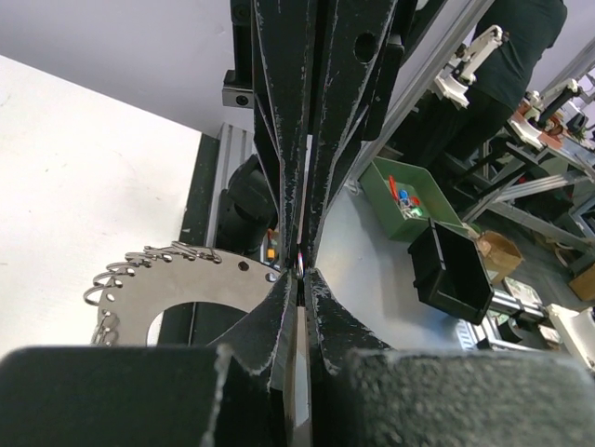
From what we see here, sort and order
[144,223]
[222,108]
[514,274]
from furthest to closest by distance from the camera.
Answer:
1. [514,274]
2. [222,108]
3. [144,223]

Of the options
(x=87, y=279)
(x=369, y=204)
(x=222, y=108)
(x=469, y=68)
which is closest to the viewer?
(x=87, y=279)

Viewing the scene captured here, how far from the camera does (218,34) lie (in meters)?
0.680

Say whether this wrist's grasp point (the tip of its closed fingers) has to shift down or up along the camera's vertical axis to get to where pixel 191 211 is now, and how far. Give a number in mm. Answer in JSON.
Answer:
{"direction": "up", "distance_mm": 37}

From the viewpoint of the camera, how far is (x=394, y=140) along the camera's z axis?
2.363 metres

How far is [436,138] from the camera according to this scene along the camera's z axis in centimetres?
199.2

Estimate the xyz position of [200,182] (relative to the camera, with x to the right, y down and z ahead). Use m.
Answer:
(-0.153, -0.065, 0.643)

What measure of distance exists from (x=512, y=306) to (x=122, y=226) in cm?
74.3

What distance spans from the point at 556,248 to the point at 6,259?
4126 mm

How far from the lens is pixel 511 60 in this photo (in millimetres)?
1809

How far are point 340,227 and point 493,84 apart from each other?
155.7 cm

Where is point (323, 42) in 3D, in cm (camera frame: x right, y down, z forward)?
(0.9, -6.4, 14.4)

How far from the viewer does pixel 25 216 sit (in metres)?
0.460

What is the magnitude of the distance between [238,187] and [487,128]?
1814mm

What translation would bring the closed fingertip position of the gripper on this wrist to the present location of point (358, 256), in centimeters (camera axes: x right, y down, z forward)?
(10.5, 3.8, 55.9)

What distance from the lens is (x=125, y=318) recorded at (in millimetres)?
181

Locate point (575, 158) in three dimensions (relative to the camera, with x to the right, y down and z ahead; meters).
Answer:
(1.789, -0.417, 2.531)

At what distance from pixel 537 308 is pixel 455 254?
25.5cm

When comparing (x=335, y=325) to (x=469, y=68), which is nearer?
(x=335, y=325)

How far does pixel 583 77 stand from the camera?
92.10 inches

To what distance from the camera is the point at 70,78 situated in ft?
2.325

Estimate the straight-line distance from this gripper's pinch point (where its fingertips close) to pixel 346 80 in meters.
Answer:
0.071

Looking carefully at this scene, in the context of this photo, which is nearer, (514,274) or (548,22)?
(548,22)

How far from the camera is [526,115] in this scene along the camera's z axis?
208.3 centimetres

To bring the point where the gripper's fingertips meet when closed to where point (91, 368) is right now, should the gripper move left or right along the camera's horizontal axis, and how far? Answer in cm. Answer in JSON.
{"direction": "left", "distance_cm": 1.9}

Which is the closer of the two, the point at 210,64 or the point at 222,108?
the point at 210,64

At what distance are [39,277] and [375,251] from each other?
0.521m
